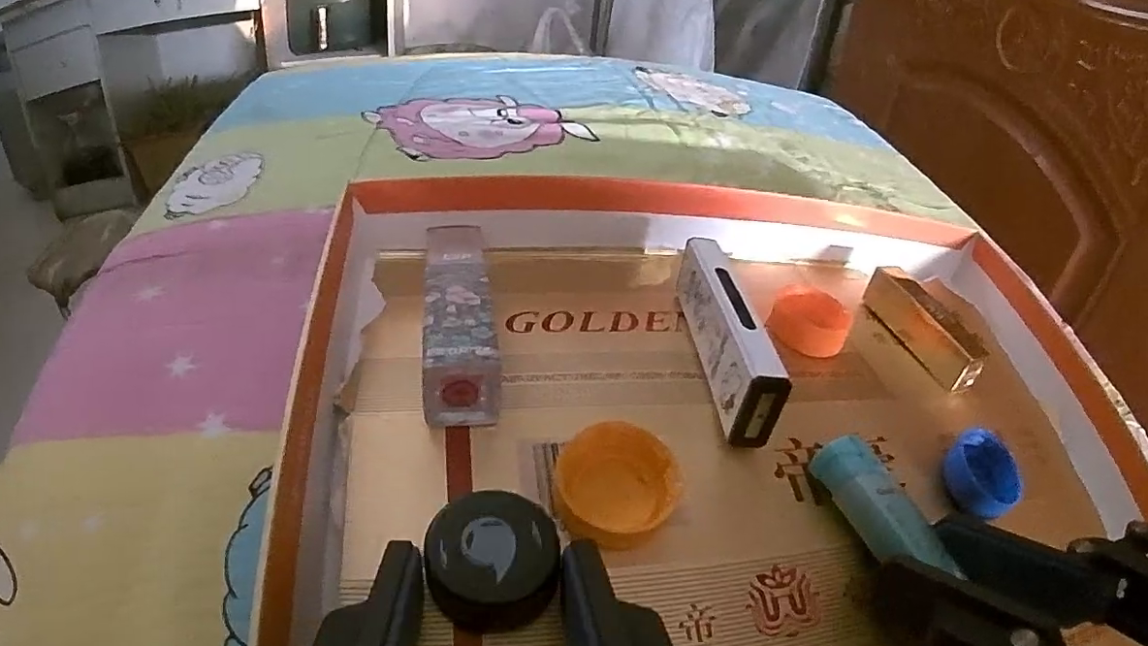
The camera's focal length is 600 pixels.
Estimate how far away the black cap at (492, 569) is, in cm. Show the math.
True size ≈ 3.0 cm
Edge pixels: (492, 491), (492, 630)
Size in the image = 630 - 491 = 139 px
Depth = focal length · true size / size in the image = 600 · 3.0 / 139 = 12.9 cm
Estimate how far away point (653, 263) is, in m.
0.220
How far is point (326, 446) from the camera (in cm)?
14.6
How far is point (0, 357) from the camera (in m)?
1.071
